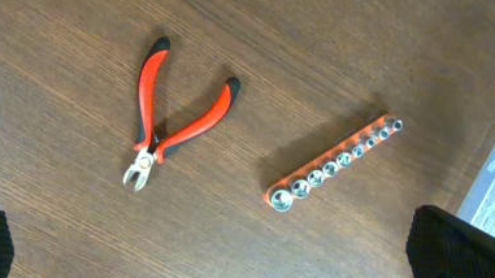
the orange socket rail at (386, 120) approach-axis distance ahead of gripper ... 217 millimetres
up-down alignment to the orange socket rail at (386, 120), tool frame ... Down by 103 millimetres
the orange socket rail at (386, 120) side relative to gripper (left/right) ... Right
